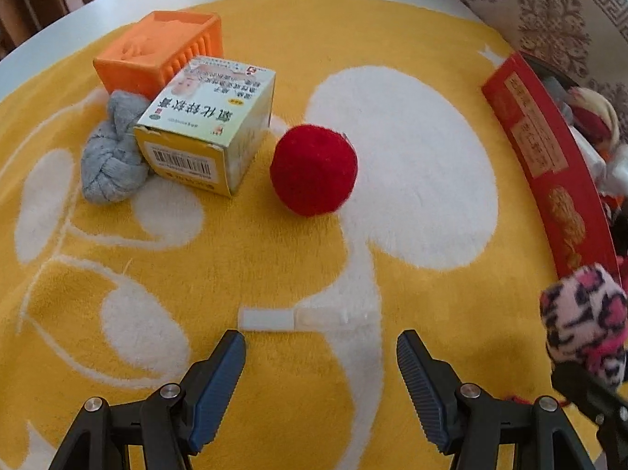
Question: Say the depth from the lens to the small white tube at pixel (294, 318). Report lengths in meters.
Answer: 0.127 m, roughly.

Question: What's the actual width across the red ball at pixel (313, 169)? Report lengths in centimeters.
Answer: Maybe 3.7 cm.

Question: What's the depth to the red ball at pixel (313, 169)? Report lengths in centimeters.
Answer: About 11.0 cm.

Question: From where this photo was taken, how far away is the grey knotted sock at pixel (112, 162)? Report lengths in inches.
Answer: 3.8 in.

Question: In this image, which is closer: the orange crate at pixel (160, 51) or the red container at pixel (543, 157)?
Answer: The orange crate is in front.

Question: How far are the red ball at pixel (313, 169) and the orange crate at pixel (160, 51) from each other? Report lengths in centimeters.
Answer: 9.9 cm

